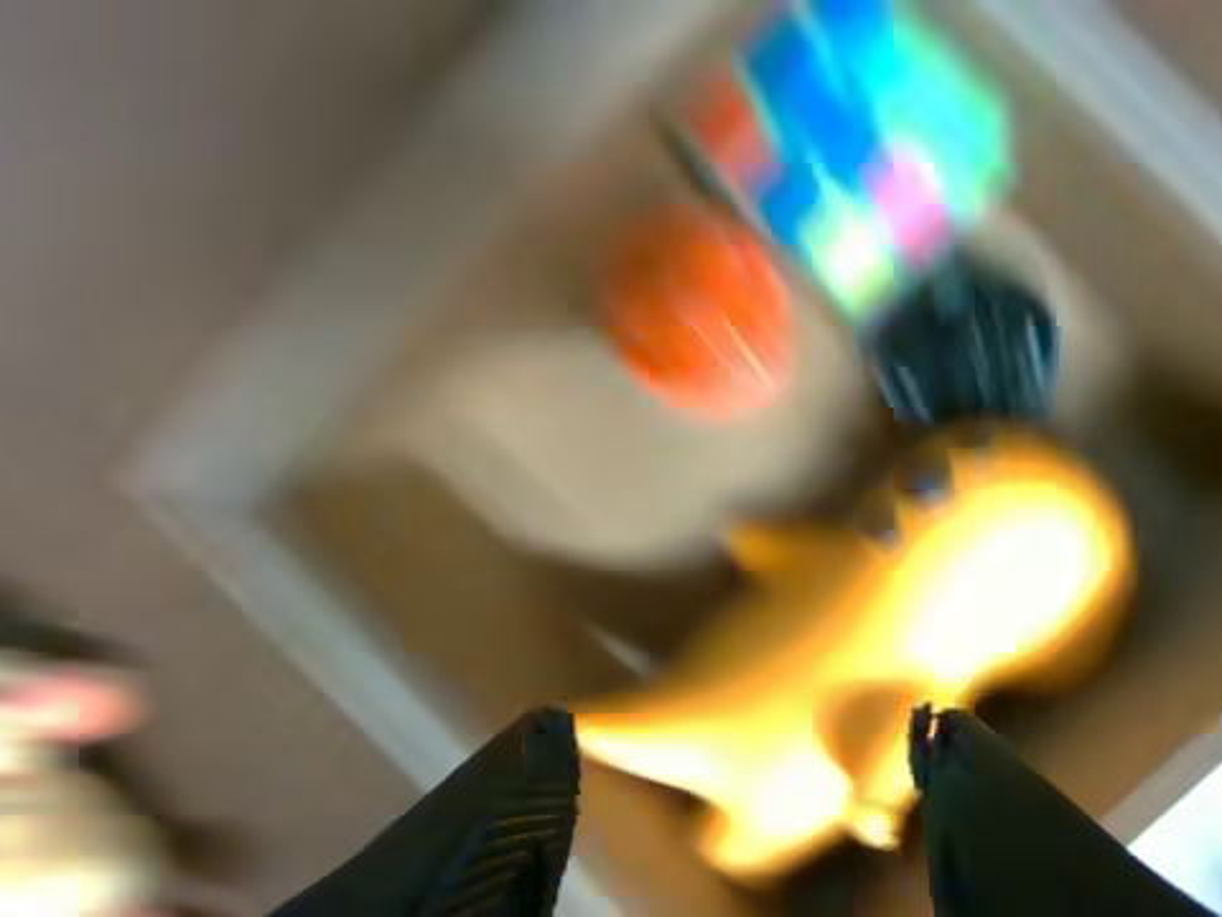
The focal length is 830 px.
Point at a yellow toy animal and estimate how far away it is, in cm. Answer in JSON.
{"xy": [943, 602], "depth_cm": 19.4}
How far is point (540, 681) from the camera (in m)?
0.267
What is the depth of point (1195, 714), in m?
0.170
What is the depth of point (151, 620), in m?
0.277
